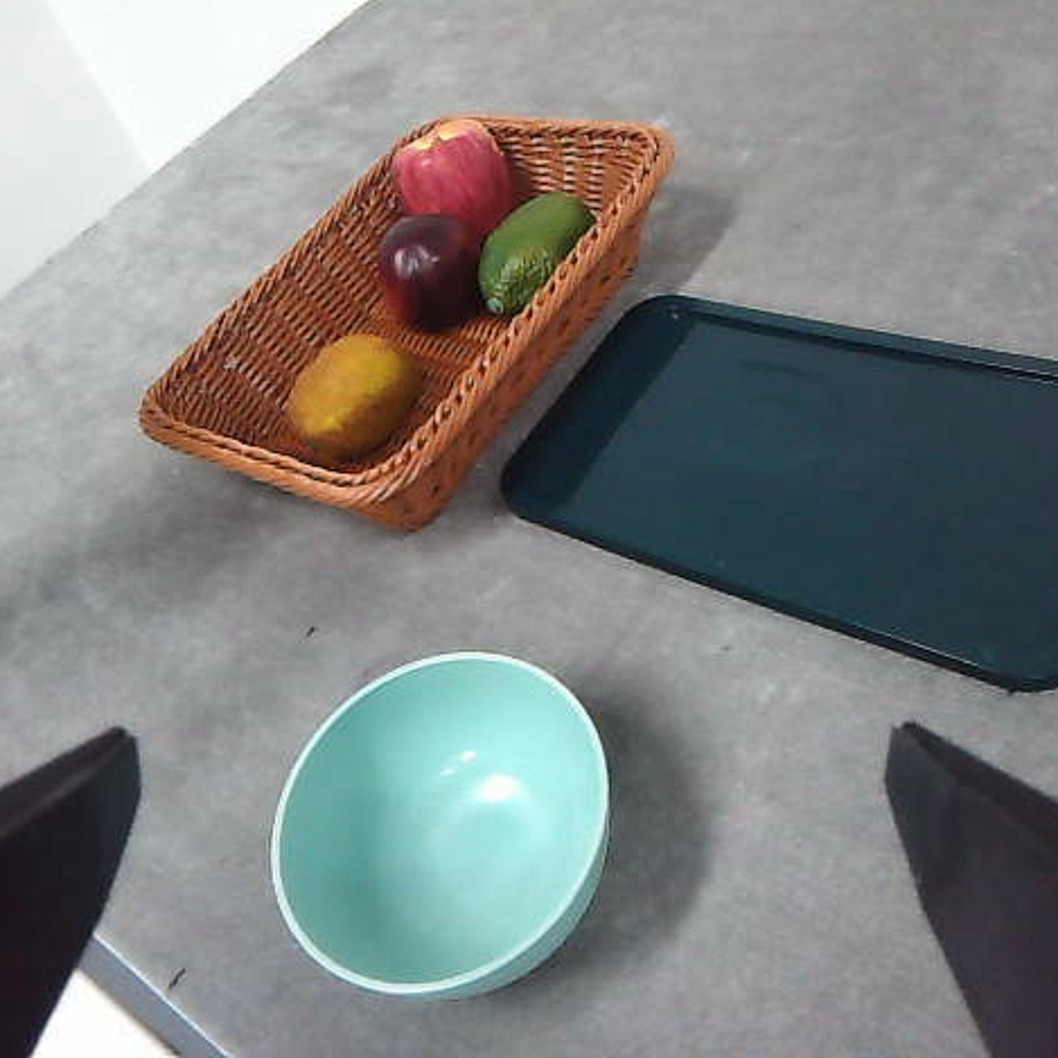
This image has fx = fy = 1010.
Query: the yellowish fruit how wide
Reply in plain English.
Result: The real width of the yellowish fruit is roughly 7.0 cm.
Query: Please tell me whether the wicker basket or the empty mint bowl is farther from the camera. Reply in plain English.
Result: Measured from the camera, the farther of the wicker basket and the empty mint bowl is the wicker basket.
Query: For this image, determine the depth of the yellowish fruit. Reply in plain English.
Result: Measured from the camera, the yellowish fruit is 50.8 cm away.
